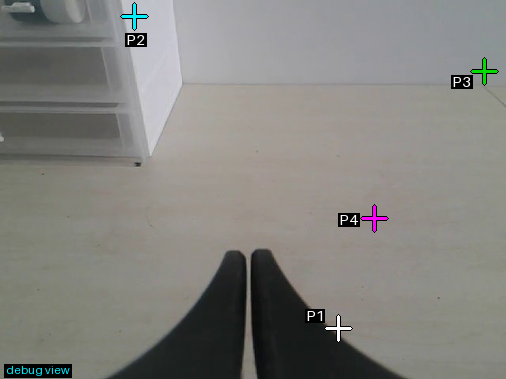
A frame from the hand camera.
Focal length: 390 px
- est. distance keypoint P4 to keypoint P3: 41 centimeters
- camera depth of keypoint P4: 39 centimeters
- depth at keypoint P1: 29 centimeters
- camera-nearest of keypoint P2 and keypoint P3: Keypoint P2
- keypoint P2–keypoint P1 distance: 36 centimeters
